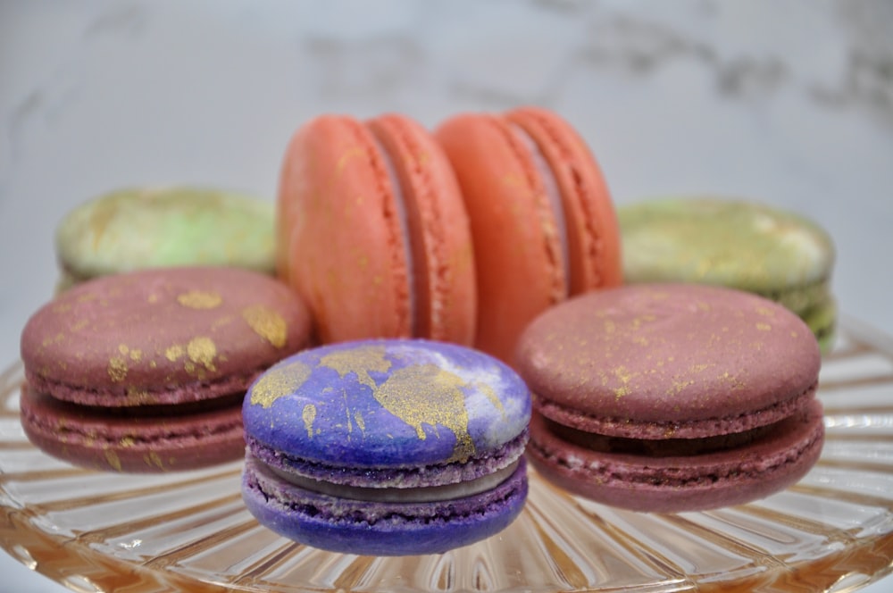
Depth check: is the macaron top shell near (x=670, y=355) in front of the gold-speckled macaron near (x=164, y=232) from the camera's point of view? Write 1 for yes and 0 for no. 1
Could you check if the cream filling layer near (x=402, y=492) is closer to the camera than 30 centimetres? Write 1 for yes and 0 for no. 1
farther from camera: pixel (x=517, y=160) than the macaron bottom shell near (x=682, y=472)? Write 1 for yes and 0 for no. 1
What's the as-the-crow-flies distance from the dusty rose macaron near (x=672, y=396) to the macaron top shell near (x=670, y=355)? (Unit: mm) 9 millimetres
